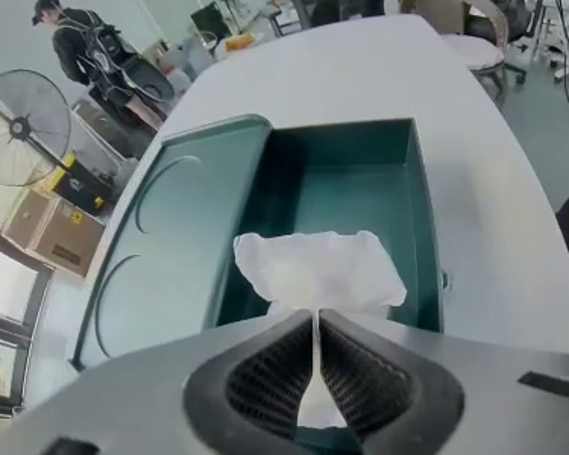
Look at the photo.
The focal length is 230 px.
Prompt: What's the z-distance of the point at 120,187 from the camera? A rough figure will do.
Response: 2105 mm

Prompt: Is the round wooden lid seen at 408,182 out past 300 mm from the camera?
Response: not in this picture

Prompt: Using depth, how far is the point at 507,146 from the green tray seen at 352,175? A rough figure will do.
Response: 174 mm

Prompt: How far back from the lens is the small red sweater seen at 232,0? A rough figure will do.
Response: no small red sweater in this image

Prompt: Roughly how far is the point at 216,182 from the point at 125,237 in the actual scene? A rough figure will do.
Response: 112 mm

